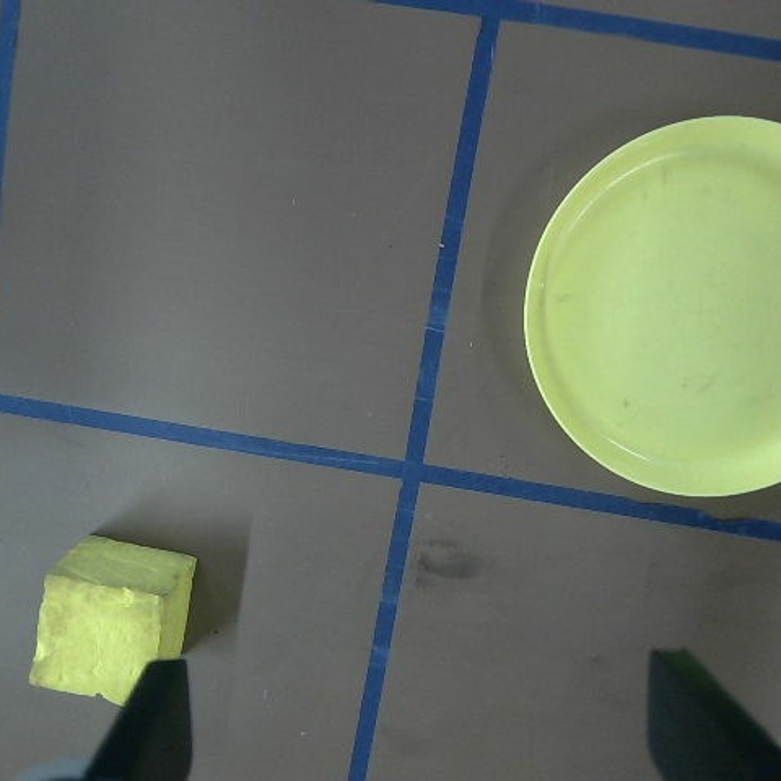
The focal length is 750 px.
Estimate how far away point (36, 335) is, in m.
0.40
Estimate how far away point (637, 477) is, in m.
0.39
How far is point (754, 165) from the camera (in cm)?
36.8
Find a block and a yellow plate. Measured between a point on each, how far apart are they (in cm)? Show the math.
Block: pixel (116, 597), depth ≈ 36.1 cm
Yellow plate: pixel (698, 318), depth ≈ 38.3 cm
Gap across the image ≈ 32.0 cm
Depth gap = 38.3 - 36.1 = 2.2 cm
Distance = sqrt(gap across the image^2 + depth gap^2) = sqrt(32.0^2 + 2.2^2) = 32.1 cm
